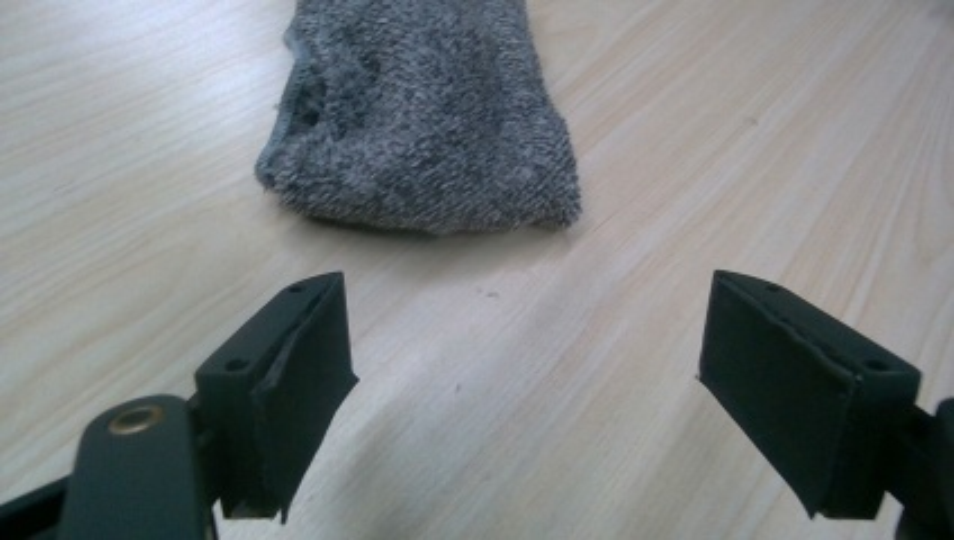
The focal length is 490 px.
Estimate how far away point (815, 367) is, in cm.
6.9
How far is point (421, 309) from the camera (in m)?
0.150
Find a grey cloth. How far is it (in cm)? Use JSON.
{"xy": [421, 111], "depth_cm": 13.6}
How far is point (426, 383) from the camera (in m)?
0.138
